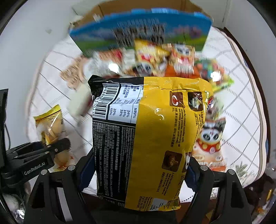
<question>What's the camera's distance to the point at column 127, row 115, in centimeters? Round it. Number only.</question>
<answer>8</answer>
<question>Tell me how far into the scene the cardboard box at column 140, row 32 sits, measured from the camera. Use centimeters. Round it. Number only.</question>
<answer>18</answer>
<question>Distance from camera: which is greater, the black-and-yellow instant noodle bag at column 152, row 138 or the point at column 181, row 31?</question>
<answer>point at column 181, row 31</answer>
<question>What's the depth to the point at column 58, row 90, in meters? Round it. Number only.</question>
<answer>0.23</answer>
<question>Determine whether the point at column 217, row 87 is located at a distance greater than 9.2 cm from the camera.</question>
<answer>yes</answer>
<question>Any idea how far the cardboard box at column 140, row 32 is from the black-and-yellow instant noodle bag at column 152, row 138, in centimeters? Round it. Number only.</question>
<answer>22</answer>
